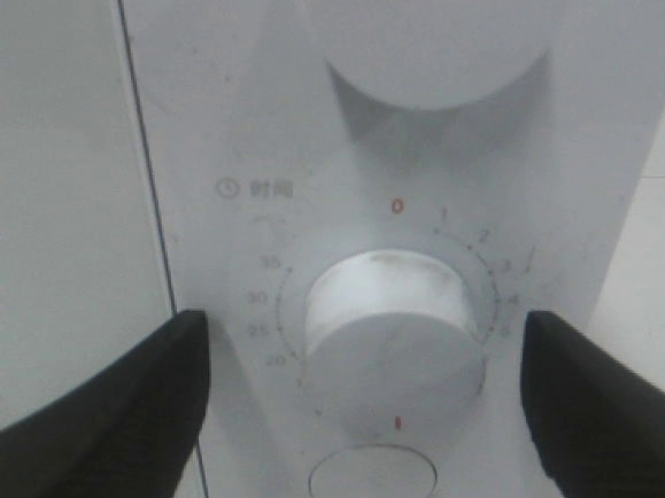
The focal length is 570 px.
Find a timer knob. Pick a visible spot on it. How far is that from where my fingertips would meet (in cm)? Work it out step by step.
Where the fingertips would meet: at (369, 349), depth ≈ 12.0 cm
Timer knob: at (389, 316), depth ≈ 10.5 cm
Ahead = object depth - fingertip depth = 10.5 - 12.0 = -1.5 cm
Right of the fingertips ≈ 0.4 cm
Down from the fingertips ≈ -1.0 cm
Total distance = sqrt(ahead^2 + right^2 + down^2) = sqrt((-1.5)^2 + 0.4^2 + (-1.0)^2) = 1.8 cm
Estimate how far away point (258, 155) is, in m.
0.105
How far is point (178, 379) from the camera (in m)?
0.099
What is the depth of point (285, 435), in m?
0.148
